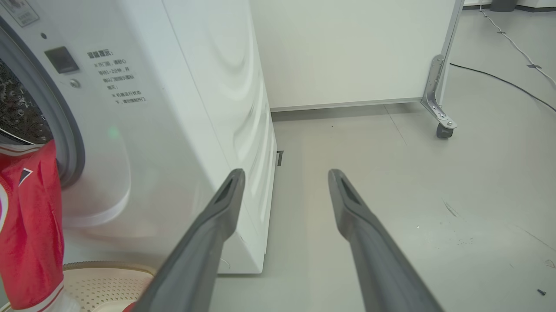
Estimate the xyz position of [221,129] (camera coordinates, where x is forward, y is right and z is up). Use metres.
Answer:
(0.306, -0.076, 0.059)

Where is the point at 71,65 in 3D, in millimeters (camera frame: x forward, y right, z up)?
(195, -191, 98)

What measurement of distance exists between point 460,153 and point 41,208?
3.354 feet

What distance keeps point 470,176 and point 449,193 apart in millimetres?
108

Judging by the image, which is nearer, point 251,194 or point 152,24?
point 152,24

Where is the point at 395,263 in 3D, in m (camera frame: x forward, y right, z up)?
(0.063, 0.036, -0.028)

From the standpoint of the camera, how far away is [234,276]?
0.505m

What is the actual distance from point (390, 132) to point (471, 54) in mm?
1330

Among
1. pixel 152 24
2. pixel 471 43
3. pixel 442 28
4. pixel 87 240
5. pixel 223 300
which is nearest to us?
pixel 152 24

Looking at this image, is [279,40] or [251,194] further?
[279,40]

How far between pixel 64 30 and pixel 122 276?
428mm

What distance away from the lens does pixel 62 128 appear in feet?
0.798

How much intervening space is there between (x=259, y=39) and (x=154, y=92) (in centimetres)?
67.7

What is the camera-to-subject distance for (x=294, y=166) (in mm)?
773

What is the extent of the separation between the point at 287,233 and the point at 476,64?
5.649 feet

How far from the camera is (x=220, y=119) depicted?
0.305m

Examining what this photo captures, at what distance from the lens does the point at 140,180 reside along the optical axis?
0.270m

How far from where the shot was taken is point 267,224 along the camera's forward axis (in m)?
0.554

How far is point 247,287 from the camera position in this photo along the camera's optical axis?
1.586 feet

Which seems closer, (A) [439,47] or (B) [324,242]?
(B) [324,242]

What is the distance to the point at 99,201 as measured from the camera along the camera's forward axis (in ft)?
1.123

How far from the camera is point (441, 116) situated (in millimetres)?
752

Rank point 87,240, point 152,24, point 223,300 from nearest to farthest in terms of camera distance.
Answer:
1. point 152,24
2. point 87,240
3. point 223,300
